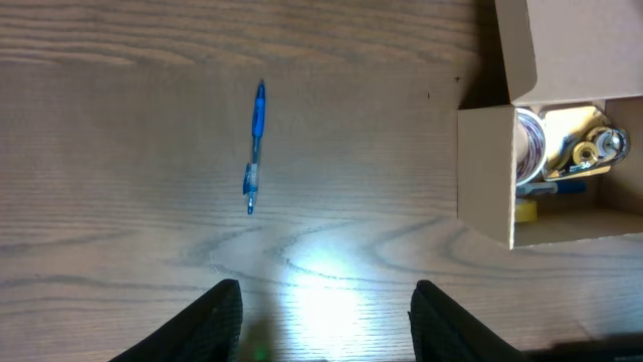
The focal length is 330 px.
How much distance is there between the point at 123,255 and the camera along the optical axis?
0.37m

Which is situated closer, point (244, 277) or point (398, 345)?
point (244, 277)

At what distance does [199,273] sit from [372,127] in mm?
264

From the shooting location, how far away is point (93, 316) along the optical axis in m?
0.38

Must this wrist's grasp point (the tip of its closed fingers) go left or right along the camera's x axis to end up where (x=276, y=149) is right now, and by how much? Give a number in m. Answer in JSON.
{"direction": "left", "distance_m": 0.051}

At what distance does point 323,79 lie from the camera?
357 millimetres

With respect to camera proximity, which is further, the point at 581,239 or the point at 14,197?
the point at 14,197

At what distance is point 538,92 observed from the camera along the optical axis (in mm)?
283

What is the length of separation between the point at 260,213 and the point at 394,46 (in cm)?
24.0

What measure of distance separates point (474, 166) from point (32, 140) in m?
0.47

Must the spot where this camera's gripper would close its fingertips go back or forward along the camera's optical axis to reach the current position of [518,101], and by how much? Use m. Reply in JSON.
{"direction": "forward", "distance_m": 0.187}

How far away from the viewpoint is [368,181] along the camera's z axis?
0.38 meters

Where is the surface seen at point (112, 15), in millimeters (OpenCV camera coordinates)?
(-214, -168, 327)

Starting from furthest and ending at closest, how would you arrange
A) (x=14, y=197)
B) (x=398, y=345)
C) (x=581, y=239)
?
(x=398, y=345)
(x=14, y=197)
(x=581, y=239)

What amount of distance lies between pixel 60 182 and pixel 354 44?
1.156ft

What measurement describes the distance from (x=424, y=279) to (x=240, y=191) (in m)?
0.25

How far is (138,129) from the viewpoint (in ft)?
1.15

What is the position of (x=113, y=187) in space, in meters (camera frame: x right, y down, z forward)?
(-0.232, 0.007, 0.358)

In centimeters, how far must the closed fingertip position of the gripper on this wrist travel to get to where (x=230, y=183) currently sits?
29.4

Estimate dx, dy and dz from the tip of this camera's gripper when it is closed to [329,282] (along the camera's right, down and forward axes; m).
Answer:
(0.008, 0.090, 0.306)

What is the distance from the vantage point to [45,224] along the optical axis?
0.36m

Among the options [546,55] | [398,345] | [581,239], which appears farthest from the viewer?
[398,345]

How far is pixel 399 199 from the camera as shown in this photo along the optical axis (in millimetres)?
390

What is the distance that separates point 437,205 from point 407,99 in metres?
0.13

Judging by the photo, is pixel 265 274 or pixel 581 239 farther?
pixel 265 274

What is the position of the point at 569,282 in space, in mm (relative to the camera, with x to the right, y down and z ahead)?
(329, 135, 433)

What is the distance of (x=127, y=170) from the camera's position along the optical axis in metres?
0.36
